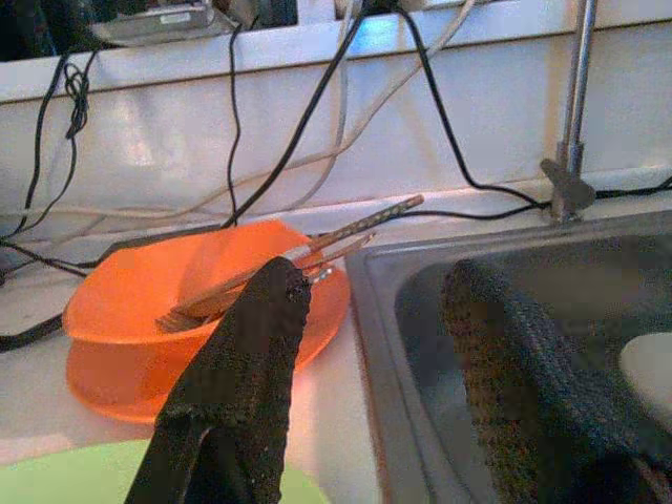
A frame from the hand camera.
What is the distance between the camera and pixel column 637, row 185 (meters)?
0.540 m
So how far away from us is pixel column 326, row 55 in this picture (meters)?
0.444 m
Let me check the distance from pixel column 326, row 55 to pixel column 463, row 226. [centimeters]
25.0 cm
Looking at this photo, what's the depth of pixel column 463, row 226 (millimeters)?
514 mm
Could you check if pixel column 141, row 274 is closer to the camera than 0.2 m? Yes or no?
no
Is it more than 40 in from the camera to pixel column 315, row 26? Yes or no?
no
